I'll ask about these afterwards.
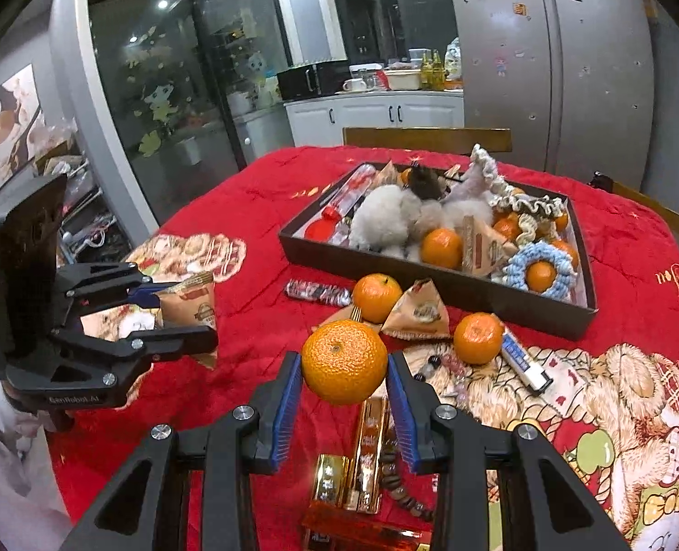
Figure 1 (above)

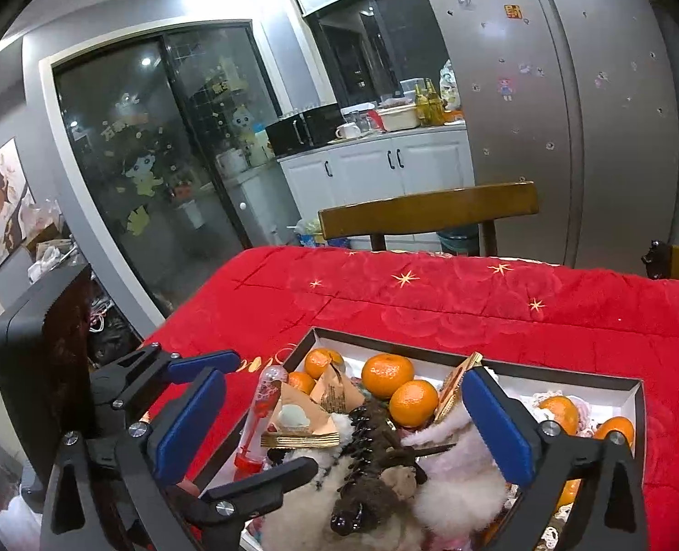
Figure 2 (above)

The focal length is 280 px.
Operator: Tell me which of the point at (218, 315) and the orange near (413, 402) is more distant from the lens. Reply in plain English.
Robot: Looks like the point at (218, 315).
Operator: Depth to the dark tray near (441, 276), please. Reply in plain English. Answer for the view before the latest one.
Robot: 21.7 cm.
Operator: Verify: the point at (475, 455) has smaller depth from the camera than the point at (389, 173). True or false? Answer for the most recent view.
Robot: True
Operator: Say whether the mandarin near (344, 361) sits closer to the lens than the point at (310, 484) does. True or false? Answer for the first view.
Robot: True
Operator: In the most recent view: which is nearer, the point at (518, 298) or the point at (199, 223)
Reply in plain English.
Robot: The nearer one is the point at (518, 298).
